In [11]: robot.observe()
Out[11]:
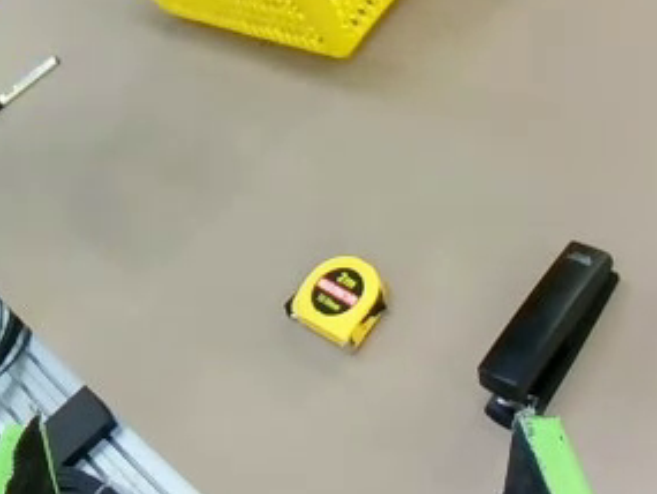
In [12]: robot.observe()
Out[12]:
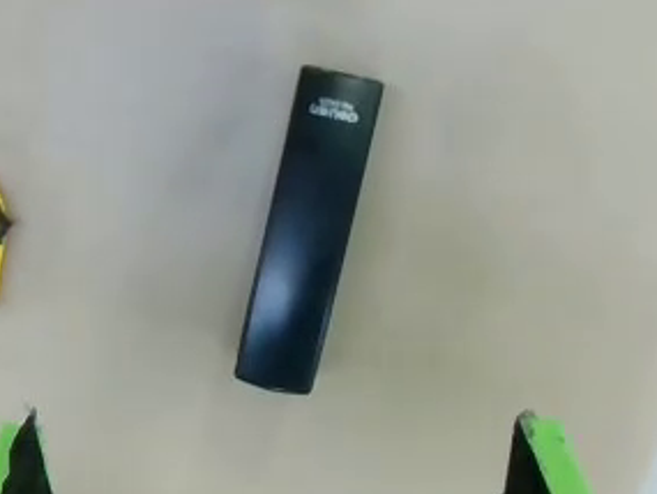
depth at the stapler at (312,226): 11.1 inches
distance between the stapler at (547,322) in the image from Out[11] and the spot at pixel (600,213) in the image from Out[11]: 4.4 inches
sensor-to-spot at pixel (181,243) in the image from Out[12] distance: 12.9 inches
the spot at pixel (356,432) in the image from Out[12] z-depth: 13.4 inches
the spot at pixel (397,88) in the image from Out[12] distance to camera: 12.5 inches
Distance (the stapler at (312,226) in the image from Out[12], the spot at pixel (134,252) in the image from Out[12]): 3.4 inches
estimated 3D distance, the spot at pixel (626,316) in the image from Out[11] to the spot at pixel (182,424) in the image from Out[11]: 12.5 inches
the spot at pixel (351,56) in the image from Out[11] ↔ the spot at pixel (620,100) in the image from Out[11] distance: 10.0 inches
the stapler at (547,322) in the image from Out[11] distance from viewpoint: 18.9 inches
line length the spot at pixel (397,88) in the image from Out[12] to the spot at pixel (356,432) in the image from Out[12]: 5.5 inches
